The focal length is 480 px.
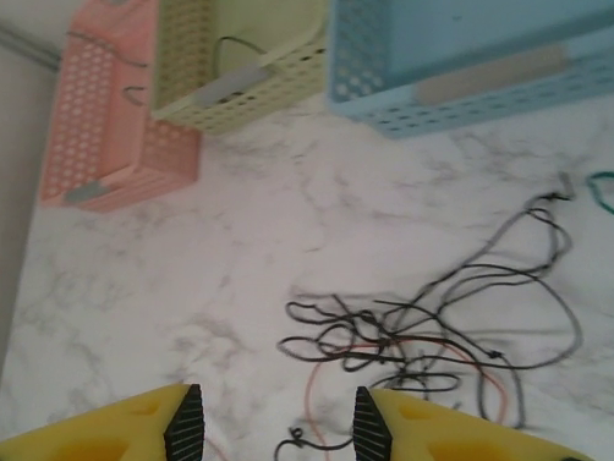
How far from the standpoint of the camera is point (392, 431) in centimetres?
7.5

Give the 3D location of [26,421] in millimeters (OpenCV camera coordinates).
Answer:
(-378, 257, 626)

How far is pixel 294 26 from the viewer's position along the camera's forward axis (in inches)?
19.04

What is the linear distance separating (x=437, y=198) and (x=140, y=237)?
1.188 ft

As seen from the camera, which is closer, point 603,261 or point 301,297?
point 603,261

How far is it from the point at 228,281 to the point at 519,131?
28.0 cm

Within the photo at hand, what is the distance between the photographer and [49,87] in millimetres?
878

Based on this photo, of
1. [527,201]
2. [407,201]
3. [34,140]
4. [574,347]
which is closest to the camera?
[574,347]

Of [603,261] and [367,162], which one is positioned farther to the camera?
[367,162]

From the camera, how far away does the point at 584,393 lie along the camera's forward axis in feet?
0.915

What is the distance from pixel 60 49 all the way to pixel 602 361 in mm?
948

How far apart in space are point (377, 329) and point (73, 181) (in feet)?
1.486

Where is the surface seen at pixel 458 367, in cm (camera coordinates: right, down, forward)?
(9.8, 8.9, 32.2)

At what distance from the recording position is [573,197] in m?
0.305

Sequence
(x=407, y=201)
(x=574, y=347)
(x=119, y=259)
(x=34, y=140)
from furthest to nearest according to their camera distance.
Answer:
(x=34, y=140) → (x=119, y=259) → (x=407, y=201) → (x=574, y=347)

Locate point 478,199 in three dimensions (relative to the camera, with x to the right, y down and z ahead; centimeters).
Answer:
(11.8, -2.1, 33.9)

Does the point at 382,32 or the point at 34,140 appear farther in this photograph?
the point at 34,140

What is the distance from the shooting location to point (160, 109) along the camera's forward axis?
471 mm

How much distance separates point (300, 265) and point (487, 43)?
22.4 centimetres

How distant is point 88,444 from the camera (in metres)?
0.071

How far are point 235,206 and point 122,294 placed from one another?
195 millimetres

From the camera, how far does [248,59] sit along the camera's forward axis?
1.690ft

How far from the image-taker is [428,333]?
0.338 metres
